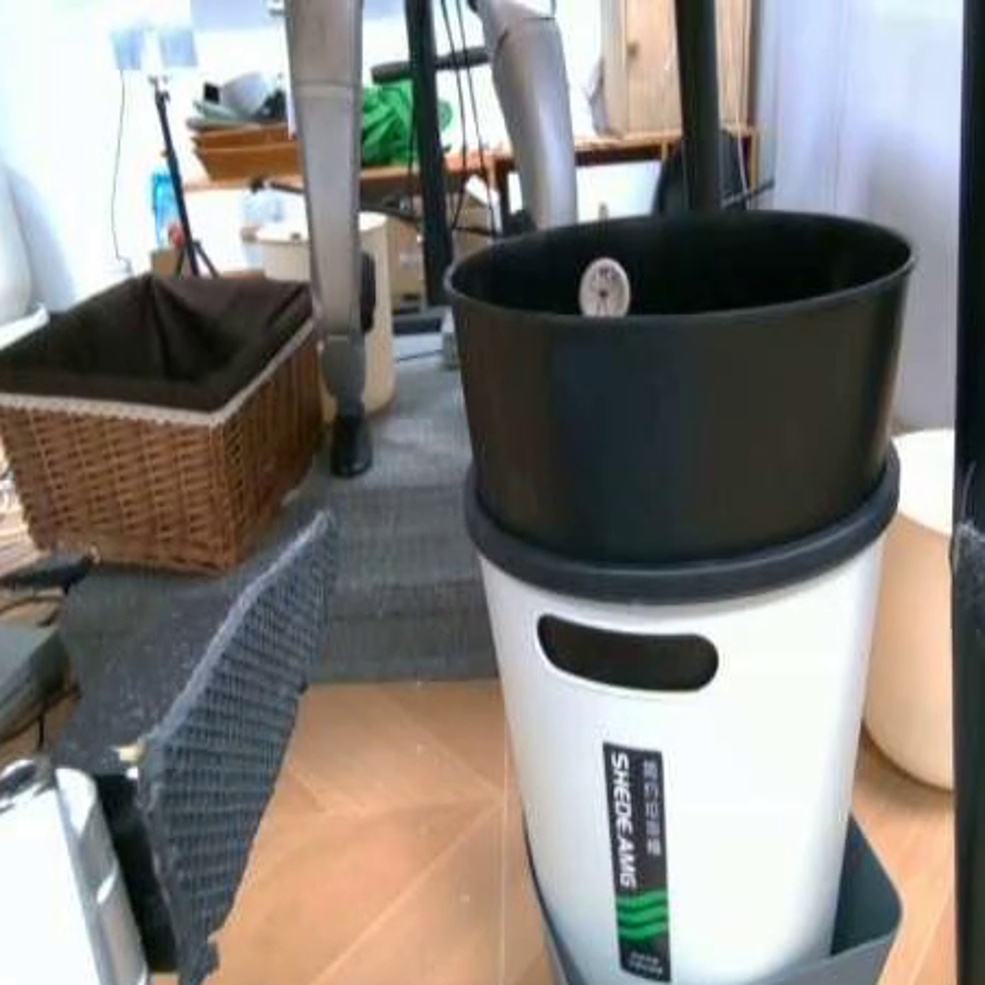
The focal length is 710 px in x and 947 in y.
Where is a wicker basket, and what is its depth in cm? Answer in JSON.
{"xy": [149, 426], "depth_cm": 91.8}
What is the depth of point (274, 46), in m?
2.266
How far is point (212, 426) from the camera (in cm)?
92.2
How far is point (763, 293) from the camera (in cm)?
43.8
